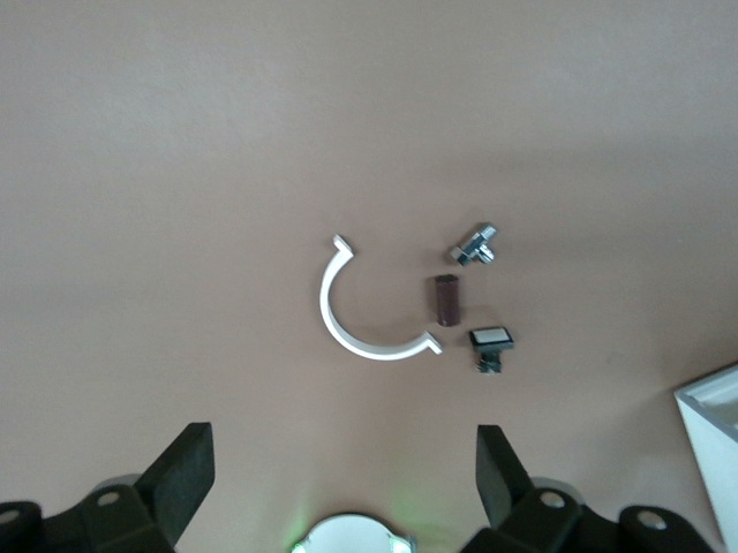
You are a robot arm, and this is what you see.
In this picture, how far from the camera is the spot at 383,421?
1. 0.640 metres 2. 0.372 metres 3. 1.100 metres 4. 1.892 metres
1.
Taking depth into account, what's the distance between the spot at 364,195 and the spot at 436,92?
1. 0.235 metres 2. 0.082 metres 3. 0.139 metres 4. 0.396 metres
3.
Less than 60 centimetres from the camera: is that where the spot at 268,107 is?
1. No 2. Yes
2.
